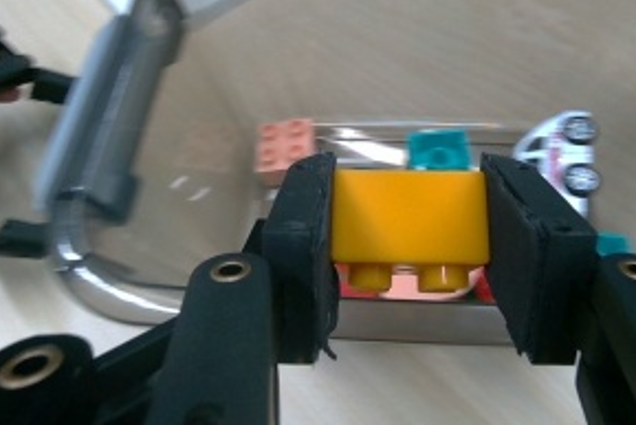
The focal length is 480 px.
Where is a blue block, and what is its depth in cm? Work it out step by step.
Pixel: (441, 150)
Edges: (408, 149), (469, 149)
Size in the image = 469 - 408 = 61 px
Physical size ~ 3.3 cm
Distance = focal length * physical size / size in the image = 480 * 3.3 / 61 = 26.0 cm
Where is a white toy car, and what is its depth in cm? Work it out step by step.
Pixel: (557, 148)
Edges: (539, 124), (599, 176)
Size in the image = sqrt((599 - 539)**2 + (176 - 124)**2) = 79 px
Physical size ~ 3.9 cm
Distance = focal length * physical size / size in the image = 480 * 3.9 / 79 = 23.7 cm
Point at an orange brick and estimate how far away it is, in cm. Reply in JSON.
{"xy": [287, 135], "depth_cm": 27.4}
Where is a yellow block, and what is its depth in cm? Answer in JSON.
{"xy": [408, 212], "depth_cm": 9.4}
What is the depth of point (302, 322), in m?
0.075
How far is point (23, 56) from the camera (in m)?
0.274
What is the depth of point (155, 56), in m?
0.188
